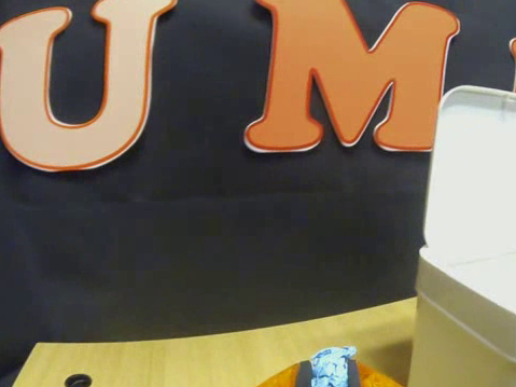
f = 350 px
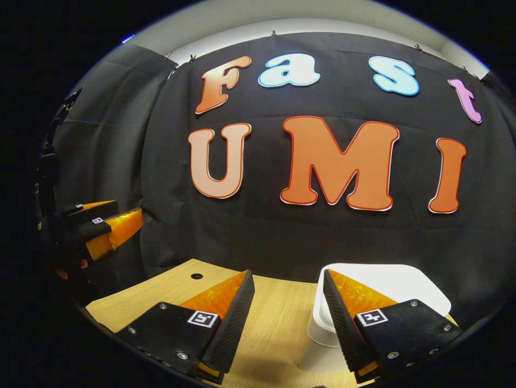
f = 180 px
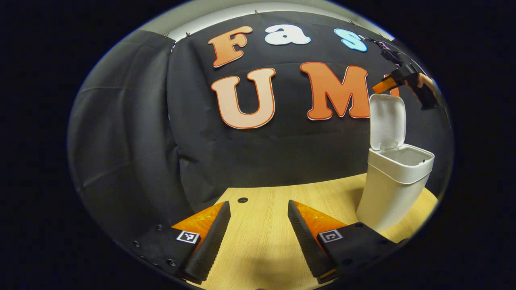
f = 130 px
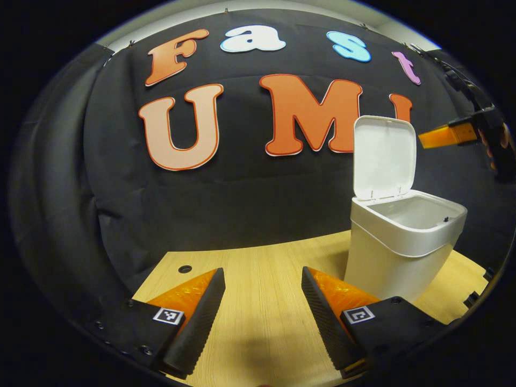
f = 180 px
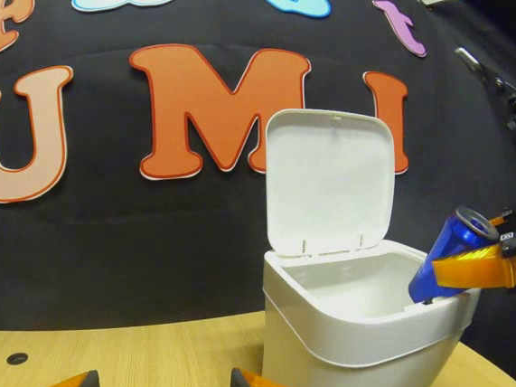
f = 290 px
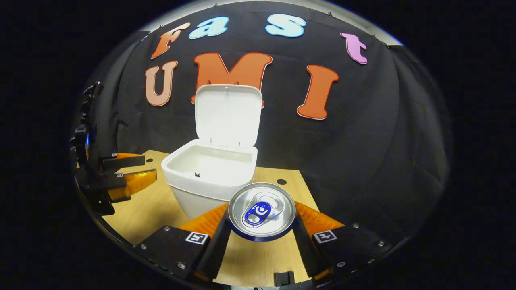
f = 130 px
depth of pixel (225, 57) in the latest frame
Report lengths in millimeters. Around 404 mm.
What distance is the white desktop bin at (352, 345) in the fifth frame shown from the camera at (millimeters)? About 189 mm from the camera.
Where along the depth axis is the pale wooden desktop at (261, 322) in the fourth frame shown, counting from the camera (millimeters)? Maybe 285 mm.
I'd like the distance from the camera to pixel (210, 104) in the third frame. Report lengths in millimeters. It's roughly 603 mm from the lens.
